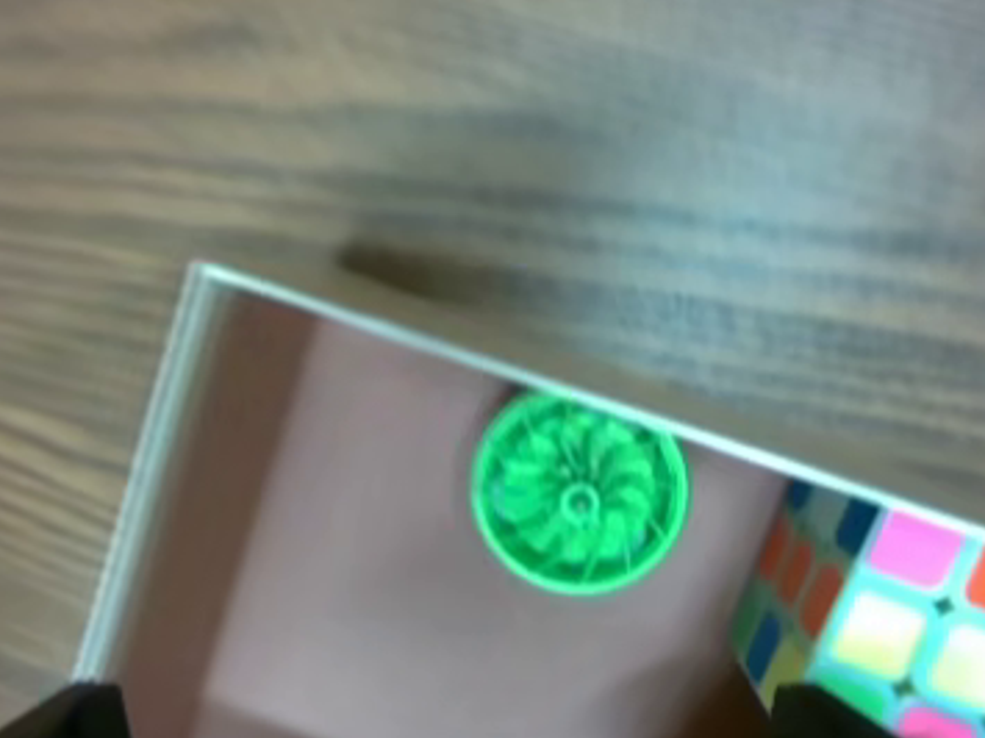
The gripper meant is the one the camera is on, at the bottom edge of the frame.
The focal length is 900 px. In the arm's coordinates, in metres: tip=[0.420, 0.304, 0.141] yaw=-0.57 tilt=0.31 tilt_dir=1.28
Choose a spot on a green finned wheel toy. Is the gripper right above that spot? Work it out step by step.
Green finned wheel toy: pixel (578, 481)
Where the gripper would land: (478, 483)
Offset right in the image ≈ 0.023 m
Offset up in the image ≈ 0.001 m
Image right, in the arm's axes = (cos(yaw), sin(yaw)) = (cos(-0.57), sin(-0.57)) = (0.842, -0.540)
Image up, in the arm's axes = (-sin(yaw), cos(yaw)) = (0.540, 0.842)
Move = offset right * image right + offset up * image up = 0.023 * (0.842, -0.540) + 0.001 * (0.540, 0.842) = (0.020, -0.012) m
New position = tip + move = (0.420, 0.304) + (0.020, -0.012) = (0.440, 0.292) m
Distance to move = sqrt(0.020^2 + (-0.012)^2) = 0.023 m
Lined up (within 0.02 m)? 0.023 >= 0.02, so no
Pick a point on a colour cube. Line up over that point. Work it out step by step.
Colour cube: pixel (978, 645)
Where the gripper would land: (478, 483)
Offset right in the image ≈ 0.099 m
Offset up in the image ≈ -0.022 m
Image right, in the arm's axes = (cos(yaw), sin(yaw)) = (cos(-0.57), sin(-0.57)) = (0.842, -0.540)
Image up, in the arm's axes = (-sin(yaw), cos(yaw)) = (0.540, 0.842)
Move = offset right * image right + offset up * image up = 0.099 * (0.842, -0.540) + (-0.022) * (0.540, 0.842) = (0.071, -0.072) m
New position = tip + move = (0.420, 0.304) + (0.071, -0.072) = (0.491, 0.232) m
Distance to move = sqrt(0.071^2 + (-0.072)^2) = 0.101 m
Lined up before the move (within 0.02 m)? 0.101 >= 0.02, so no
